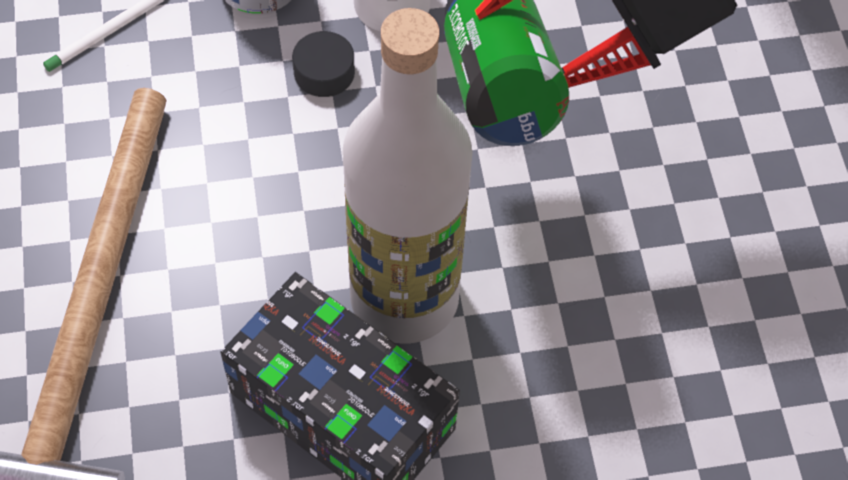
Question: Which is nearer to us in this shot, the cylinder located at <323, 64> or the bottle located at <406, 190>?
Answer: bottle

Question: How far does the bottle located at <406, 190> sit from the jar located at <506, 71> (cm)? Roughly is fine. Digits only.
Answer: 10

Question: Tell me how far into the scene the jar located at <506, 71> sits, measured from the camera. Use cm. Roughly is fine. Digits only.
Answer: 86

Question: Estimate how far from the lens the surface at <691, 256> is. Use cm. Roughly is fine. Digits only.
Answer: 104

